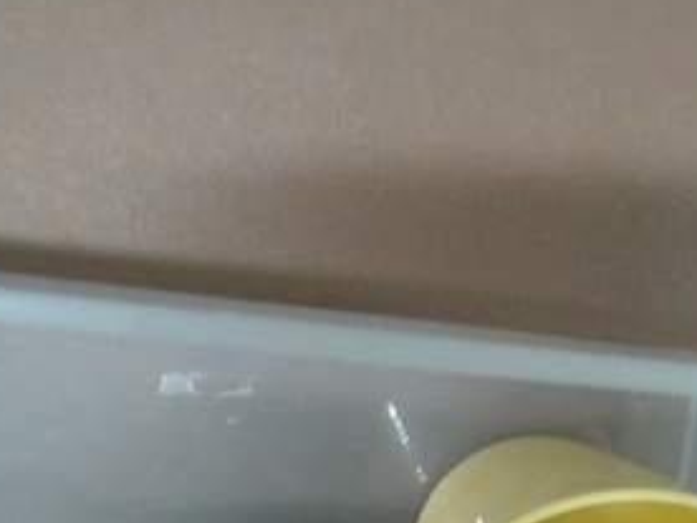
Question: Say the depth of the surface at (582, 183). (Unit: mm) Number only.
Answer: 223

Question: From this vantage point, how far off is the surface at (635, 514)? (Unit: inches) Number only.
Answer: 8.6

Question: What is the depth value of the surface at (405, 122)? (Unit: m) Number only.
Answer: 0.222

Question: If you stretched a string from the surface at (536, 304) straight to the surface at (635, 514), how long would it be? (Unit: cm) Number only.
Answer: 5.4

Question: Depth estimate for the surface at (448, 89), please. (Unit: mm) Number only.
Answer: 222

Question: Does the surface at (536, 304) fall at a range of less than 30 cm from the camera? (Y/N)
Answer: Y

